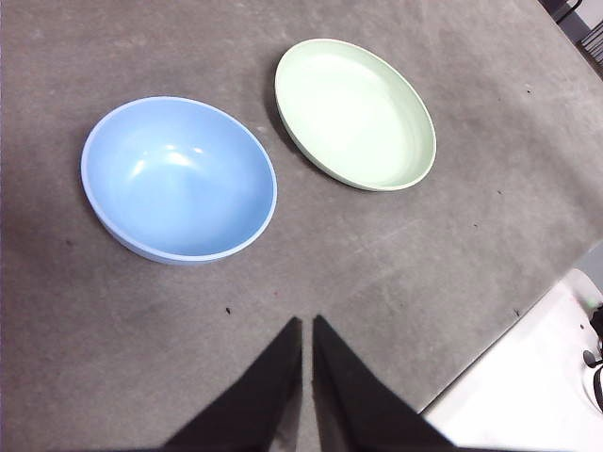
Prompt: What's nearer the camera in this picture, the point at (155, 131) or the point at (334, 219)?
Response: The point at (155, 131).

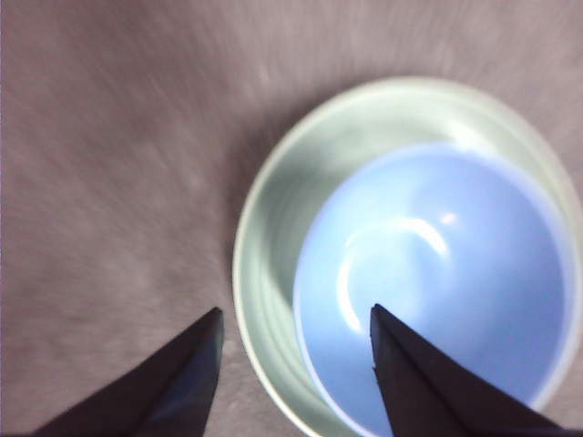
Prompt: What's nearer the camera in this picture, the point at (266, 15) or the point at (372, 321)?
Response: The point at (372, 321).

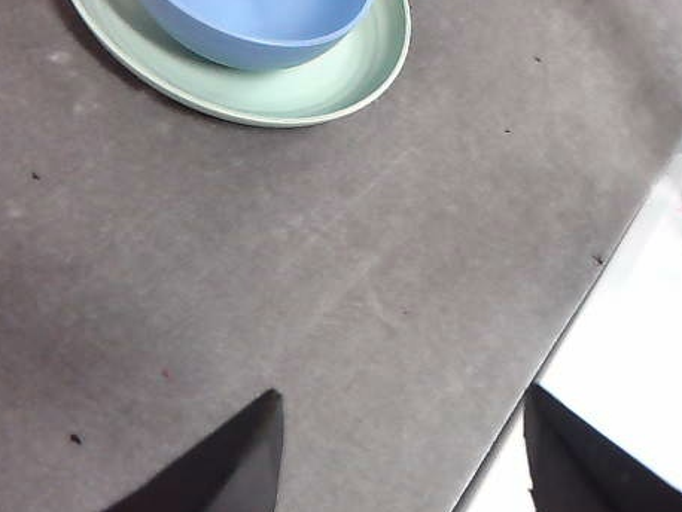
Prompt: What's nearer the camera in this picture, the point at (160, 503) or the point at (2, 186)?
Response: The point at (160, 503).

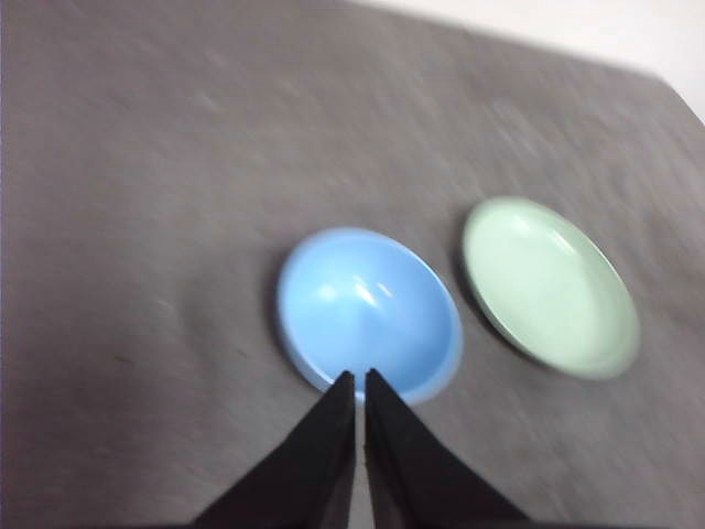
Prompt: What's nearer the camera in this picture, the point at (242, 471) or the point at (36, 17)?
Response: The point at (242, 471).

